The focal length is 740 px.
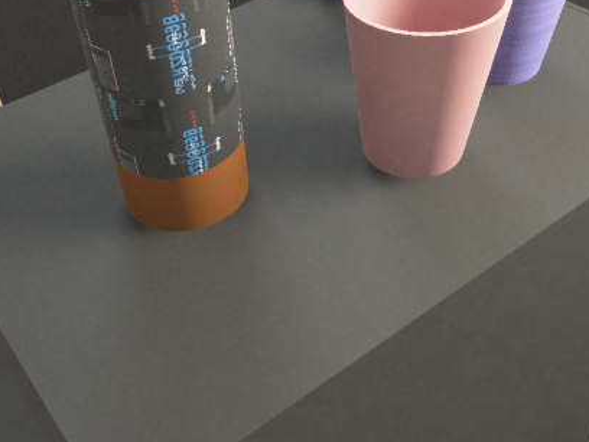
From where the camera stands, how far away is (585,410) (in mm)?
721

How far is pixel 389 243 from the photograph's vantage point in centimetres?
40.6

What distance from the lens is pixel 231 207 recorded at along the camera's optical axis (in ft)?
1.39

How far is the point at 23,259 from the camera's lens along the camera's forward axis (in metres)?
0.41

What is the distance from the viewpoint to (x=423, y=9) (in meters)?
0.44

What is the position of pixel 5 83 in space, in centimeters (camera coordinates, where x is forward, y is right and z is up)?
(112.2, -45.0, 21.4)

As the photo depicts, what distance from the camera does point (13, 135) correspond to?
1.612ft

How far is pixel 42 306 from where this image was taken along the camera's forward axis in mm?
383

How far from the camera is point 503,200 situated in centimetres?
42.7

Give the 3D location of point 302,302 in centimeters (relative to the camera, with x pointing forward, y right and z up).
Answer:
(37.9, 0.4, -4.2)

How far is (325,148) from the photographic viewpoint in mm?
467
